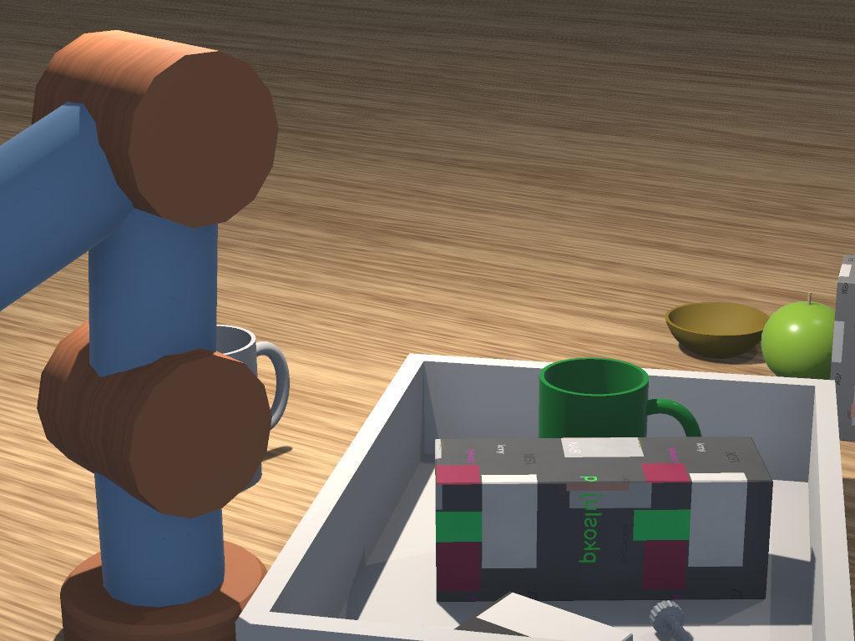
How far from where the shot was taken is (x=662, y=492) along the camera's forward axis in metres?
0.951

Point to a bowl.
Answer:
(719, 324)

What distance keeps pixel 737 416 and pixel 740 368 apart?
23.5 centimetres

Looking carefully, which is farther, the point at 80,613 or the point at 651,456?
the point at 651,456

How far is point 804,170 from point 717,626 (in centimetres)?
117.5

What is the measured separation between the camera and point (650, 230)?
1.764 metres

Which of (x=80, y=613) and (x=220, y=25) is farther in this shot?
(x=220, y=25)

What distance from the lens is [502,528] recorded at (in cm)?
95.8

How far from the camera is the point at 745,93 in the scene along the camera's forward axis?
2.499 meters

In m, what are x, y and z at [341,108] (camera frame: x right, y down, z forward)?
(-0.129, -0.317, 2.423)

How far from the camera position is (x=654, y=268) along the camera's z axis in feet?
5.352

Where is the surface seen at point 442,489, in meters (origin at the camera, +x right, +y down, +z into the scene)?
(0.009, 0.099, 0.950)

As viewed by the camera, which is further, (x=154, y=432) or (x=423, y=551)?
(x=423, y=551)

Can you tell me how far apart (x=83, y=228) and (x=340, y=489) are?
23.3 centimetres

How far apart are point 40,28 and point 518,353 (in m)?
2.084

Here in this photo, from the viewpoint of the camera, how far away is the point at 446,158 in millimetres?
2103

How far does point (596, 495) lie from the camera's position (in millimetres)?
951

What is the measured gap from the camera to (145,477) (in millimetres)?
852
